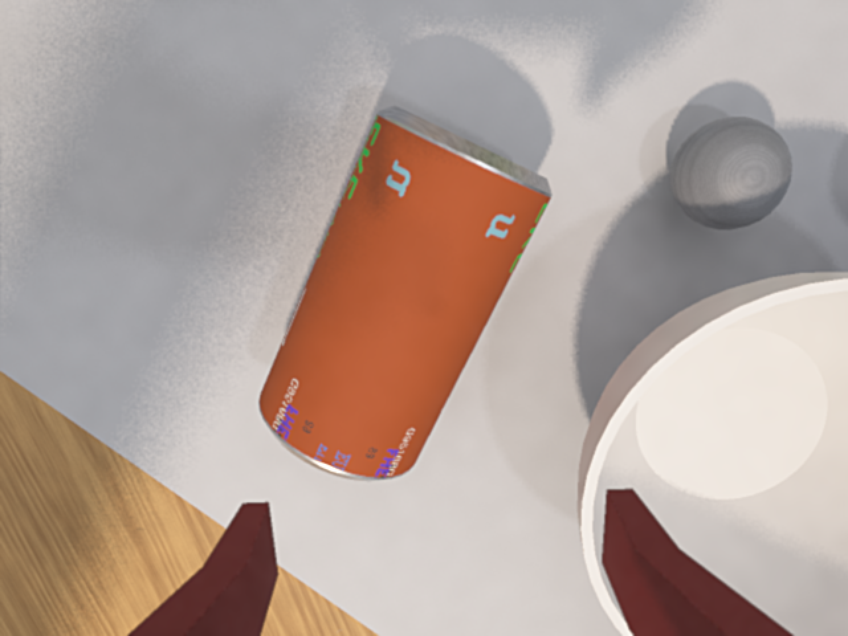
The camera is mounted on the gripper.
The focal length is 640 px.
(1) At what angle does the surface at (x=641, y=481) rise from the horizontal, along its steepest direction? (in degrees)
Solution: 50
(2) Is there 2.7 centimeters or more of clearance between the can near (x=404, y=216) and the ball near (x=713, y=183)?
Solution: yes
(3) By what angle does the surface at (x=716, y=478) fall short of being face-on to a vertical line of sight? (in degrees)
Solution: 0
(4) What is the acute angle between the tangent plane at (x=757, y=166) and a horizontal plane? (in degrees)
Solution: 10
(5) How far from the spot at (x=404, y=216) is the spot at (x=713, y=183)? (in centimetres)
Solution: 10.7
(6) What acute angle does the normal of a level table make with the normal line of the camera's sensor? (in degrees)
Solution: 16
